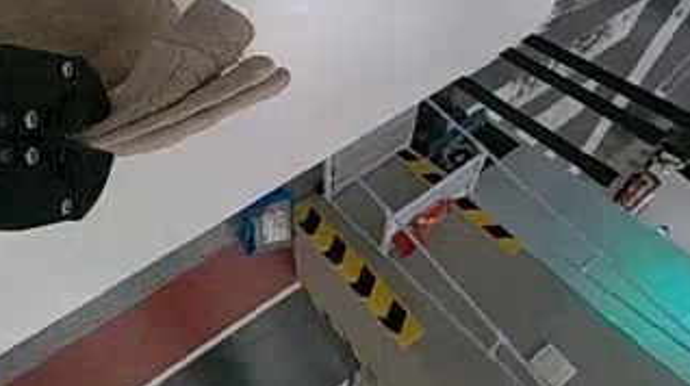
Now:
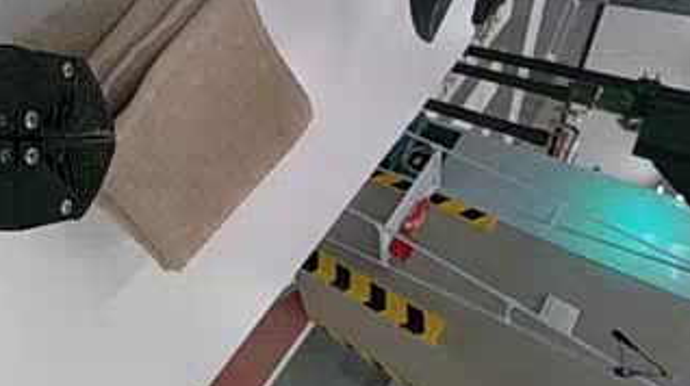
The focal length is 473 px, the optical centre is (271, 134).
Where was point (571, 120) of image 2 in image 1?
[656, 169]
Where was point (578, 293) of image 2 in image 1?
[582, 354]
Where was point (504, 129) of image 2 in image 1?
[569, 155]
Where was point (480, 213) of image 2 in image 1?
[507, 234]
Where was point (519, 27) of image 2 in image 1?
[634, 50]
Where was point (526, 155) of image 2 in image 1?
[584, 190]
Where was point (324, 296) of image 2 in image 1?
[314, 261]
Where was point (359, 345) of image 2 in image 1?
[336, 321]
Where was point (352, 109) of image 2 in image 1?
[325, 55]
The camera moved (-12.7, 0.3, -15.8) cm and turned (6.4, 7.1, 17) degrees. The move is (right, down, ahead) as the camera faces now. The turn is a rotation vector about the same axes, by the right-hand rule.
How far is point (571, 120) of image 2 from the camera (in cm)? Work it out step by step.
Same point in image 1: (656, 169)
Lens distortion: small
Corrected for the turn = (656, 169) rotated by (-6.4, -7.1, -17) degrees = (570, 120)
Parallax in x = 570 − 571 = -1 px, too small to triangulate
Depth by eye ≈ 961.8 cm
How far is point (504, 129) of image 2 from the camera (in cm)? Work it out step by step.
Same point in image 1: (569, 155)
Lens distortion: small
Corrected for the turn = (569, 155) rotated by (-6.4, -7.1, -17) degrees = (495, 130)
Parallax in x = 495 − 504 = -9 px, too small to triangulate
Depth by eye ≈ 210.6 cm
